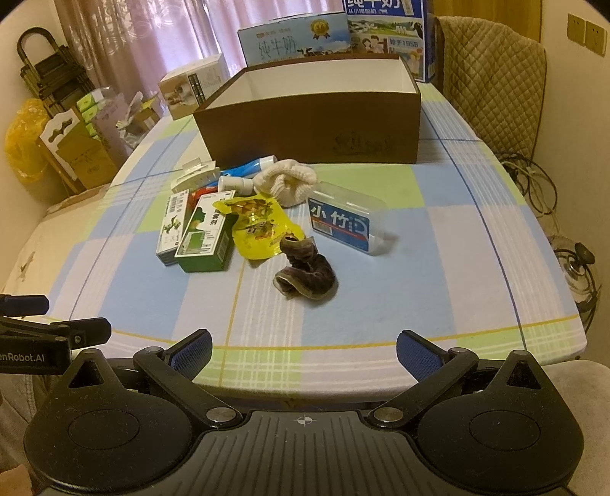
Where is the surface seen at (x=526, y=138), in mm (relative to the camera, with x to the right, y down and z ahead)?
(783, -445, 707)

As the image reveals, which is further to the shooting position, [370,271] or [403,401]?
[370,271]

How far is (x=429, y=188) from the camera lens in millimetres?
357

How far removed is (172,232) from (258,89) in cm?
41.5

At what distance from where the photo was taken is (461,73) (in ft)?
1.987

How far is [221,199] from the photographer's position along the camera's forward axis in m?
0.366

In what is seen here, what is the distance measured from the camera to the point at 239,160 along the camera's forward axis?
0.450 meters

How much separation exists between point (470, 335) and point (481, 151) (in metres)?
0.340

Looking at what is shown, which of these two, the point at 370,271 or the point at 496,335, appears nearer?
the point at 496,335

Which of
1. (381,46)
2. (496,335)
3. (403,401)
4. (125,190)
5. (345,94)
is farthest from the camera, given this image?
(381,46)

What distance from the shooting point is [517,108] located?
2.101 feet

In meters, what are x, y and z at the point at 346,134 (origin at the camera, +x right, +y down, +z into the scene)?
(0.060, -0.186, 0.376)

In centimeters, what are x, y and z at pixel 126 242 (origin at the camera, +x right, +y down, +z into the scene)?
(-29.4, -3.7, 40.5)

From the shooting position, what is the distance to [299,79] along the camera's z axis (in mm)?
523

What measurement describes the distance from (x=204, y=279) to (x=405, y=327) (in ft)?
0.757

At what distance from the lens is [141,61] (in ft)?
4.079

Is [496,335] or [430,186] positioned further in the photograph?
[430,186]

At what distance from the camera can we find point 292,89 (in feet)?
1.790

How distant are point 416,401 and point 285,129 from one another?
40.4 centimetres

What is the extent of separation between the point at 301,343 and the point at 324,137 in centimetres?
29.0

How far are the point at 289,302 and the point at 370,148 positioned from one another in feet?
0.844

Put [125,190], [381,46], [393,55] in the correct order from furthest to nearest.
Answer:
[381,46]
[125,190]
[393,55]

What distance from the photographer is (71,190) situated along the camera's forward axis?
46.02 inches
